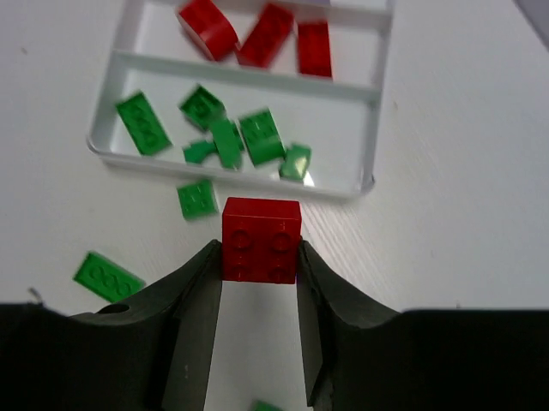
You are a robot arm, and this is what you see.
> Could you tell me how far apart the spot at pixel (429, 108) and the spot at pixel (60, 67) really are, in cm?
39.8 cm.
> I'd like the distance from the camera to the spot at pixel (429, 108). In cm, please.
34.1 cm.
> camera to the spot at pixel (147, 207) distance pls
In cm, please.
34.2 cm.
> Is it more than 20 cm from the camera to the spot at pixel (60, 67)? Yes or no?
Yes.
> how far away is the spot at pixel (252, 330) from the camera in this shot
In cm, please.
32.3 cm.
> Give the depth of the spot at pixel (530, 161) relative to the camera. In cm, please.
33.0 cm.
